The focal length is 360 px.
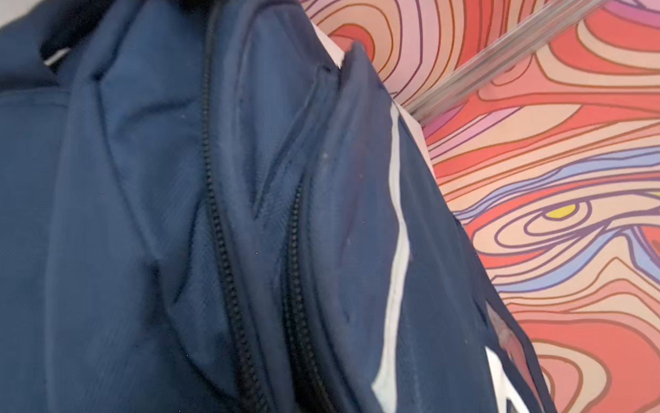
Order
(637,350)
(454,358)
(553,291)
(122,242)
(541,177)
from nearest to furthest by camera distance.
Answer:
(122,242)
(454,358)
(637,350)
(553,291)
(541,177)

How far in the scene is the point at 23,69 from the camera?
11.4cm

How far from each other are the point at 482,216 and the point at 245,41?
0.555 meters

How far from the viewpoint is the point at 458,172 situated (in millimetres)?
642

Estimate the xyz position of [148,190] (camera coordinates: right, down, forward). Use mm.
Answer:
(-47, -4, 88)

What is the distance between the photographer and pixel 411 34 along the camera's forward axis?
0.591 meters

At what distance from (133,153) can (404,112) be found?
63.6 cm

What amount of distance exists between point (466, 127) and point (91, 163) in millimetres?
659

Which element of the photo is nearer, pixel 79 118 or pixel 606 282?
pixel 79 118

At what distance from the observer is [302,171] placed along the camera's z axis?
10.1 centimetres

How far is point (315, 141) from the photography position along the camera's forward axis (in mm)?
111

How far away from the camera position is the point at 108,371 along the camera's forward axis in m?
0.082

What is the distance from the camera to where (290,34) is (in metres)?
0.130

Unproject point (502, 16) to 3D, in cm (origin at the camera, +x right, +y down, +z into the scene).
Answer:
(25.5, -26.4, 57.8)

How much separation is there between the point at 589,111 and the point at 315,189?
59.6 cm

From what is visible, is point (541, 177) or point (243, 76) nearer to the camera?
point (243, 76)

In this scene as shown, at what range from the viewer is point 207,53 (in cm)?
9.5

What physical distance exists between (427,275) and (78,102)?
15.1 cm

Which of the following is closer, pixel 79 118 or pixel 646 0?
pixel 79 118

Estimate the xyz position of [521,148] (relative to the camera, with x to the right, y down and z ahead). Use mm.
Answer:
(291, -82, 592)

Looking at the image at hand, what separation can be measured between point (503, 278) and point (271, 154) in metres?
0.517

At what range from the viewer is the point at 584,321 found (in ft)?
1.498

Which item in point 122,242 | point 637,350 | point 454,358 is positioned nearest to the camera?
point 122,242
